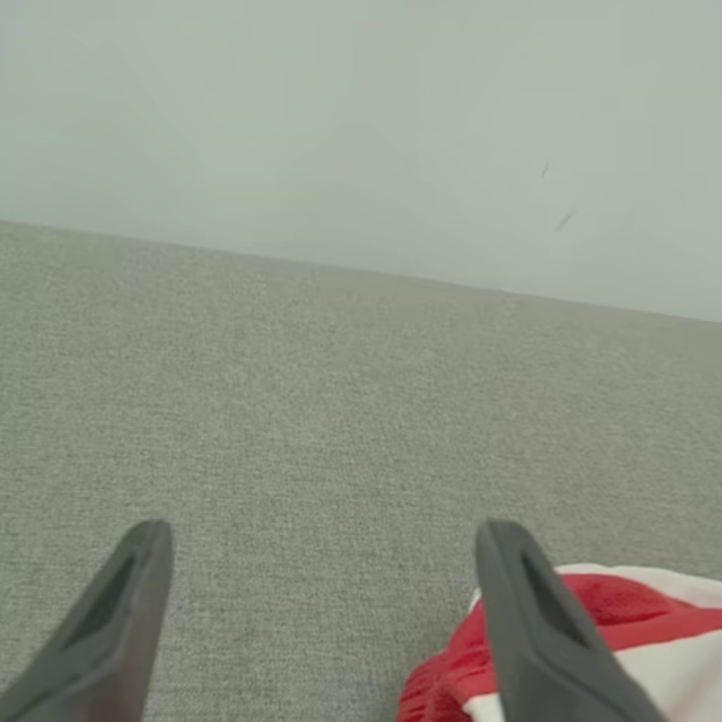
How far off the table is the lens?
The camera is at 196 mm.
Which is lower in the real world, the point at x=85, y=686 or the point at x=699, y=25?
It's the point at x=699, y=25.
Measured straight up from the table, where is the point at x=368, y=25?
It's 62 mm up.
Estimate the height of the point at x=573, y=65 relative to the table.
It's 60 mm up.
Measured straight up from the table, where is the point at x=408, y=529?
It's 0 mm up.
